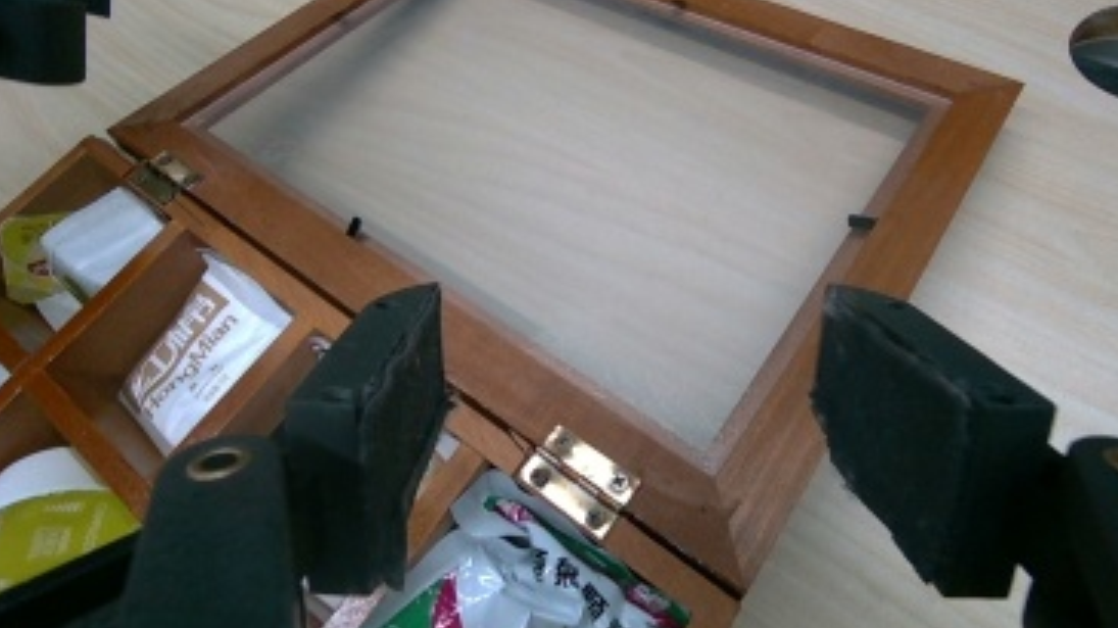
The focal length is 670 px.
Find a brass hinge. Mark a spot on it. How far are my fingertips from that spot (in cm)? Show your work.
Where the fingertips would meet: pixel (624, 323), depth: about 11.2 cm
Brass hinge: pixel (571, 473), depth: about 15.1 cm
Forward = object depth - fingertip depth = 15.1 - 11.2 = 3.9 cm
Right of the fingertips: about -0.9 cm
Down from the fingertips: about 3.6 cm
Straight-line distance = sqrt(forward^2 + right^2 + down^2) = sqrt(3.9^2 + (-0.9)^2 + 3.6^2) = 5.4 cm
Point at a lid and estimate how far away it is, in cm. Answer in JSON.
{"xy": [537, 124], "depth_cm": 26.9}
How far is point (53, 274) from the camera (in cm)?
21.9
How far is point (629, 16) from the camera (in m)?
0.288
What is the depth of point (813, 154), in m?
0.241
